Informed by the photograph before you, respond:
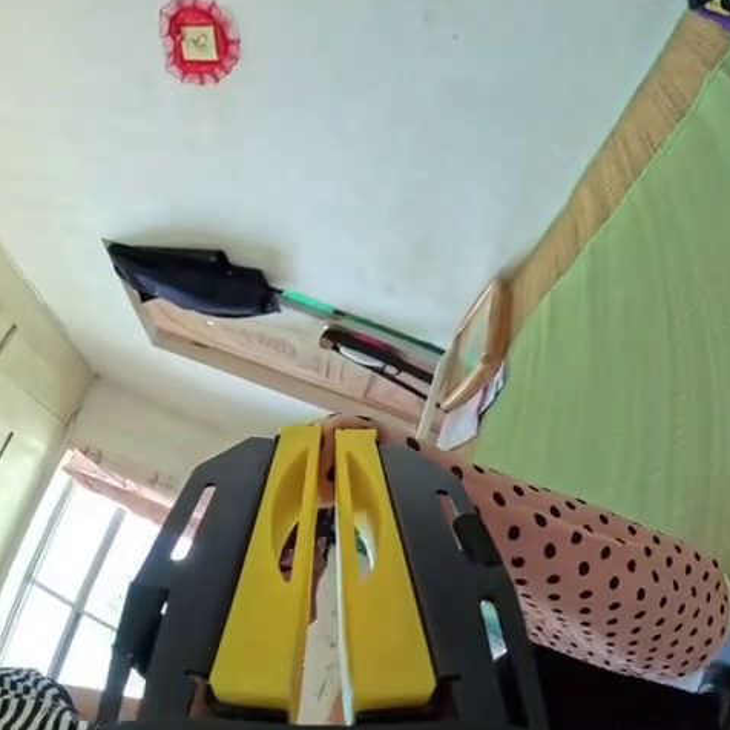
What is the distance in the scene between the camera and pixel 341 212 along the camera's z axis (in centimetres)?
138.4

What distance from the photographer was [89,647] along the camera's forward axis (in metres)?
2.508

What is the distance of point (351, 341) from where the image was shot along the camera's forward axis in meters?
1.818

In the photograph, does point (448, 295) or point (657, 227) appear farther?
point (448, 295)

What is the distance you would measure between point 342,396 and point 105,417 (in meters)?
2.169

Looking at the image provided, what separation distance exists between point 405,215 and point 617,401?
3.020 feet

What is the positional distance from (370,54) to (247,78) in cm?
35.6

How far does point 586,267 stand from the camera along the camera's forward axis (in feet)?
2.826

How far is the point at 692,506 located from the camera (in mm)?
365

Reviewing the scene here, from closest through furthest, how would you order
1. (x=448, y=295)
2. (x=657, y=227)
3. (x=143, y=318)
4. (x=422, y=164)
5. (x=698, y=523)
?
1. (x=698, y=523)
2. (x=657, y=227)
3. (x=422, y=164)
4. (x=448, y=295)
5. (x=143, y=318)

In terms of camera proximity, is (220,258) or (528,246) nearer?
(528,246)

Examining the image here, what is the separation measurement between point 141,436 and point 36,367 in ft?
3.373

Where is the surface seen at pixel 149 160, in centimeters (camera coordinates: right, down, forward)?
(-75.0, -76.6, 136.2)

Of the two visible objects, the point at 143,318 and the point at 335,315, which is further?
the point at 143,318

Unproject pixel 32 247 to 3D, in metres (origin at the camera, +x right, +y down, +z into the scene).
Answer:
(-1.866, -0.754, 1.993)

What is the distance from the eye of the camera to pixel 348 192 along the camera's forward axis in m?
1.311

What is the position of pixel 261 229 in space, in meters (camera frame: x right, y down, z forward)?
(-0.372, -0.508, 1.537)

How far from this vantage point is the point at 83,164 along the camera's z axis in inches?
56.14

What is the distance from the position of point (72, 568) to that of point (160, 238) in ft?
9.454

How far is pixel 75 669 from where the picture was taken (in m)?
2.400

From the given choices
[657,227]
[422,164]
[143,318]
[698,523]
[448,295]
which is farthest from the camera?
[143,318]

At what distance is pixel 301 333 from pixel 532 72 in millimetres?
1459

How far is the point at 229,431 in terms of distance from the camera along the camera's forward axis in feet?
10.954
